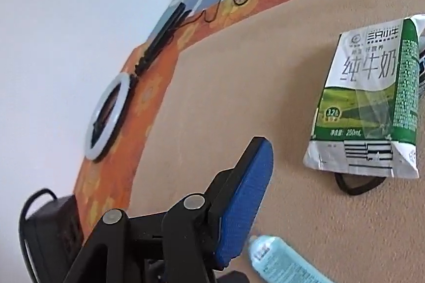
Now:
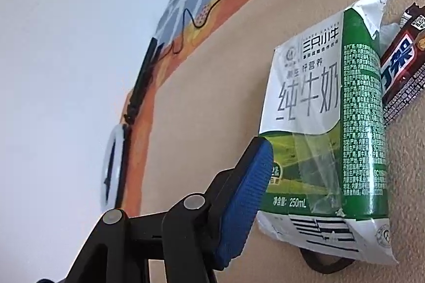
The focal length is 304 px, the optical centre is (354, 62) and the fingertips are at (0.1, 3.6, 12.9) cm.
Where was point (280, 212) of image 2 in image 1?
[336, 139]
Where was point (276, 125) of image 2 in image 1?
[340, 83]
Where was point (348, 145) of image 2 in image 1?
[399, 97]
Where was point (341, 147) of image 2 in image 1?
[394, 98]
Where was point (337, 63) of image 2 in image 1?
[395, 49]
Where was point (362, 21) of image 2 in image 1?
[415, 28]
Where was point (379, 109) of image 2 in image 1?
[417, 83]
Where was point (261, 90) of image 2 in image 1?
[322, 59]
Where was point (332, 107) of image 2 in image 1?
[389, 75]
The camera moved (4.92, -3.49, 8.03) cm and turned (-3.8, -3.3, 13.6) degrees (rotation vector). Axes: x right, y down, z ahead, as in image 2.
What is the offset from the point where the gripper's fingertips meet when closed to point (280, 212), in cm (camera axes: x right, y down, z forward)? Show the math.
Same point in image 1: (336, 139)
Lens distortion: too large to triangulate
Depth by eye ≈ 13.9 cm
Right of the camera ≈ -3.8 cm
Down from the camera ≈ 7.7 cm
Offset = (right, down, depth) - fingertips = (-3.8, 7.7, 13.9) - (0.1, 3.6, 12.9) = (-3.9, 4.1, 1.0) cm
Would closing now pinch that exact spot? no
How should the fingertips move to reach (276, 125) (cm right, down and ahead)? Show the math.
Same point in image 1: (340, 83)
Lens distortion: small
Without the rotation = (340, 83) rotated by (3.8, 3.3, -13.6) degrees = (360, 64)
Disparity in x = 360 - 276 = 84 px
Pixels from centre = 360 - 354 = 6 px
Depth = (focal length × move right - pixels from centre × move ahead) / disparity = (304 × 4.92 - 6 × 8.03) / 84 = (1495.68 - 48.18) / 84 = 1447.5 / 84 = 17.2 cm
Right of the camera ≈ -4.6 cm
Down from the camera ≈ 3.7 cm
Offset = (right, down, depth) - fingertips = (-4.6, 3.7, 17.2) - (0.1, 3.6, 12.9) = (-4.7, 0.1, 4.3) cm
Would closing now pinch that exact spot? no
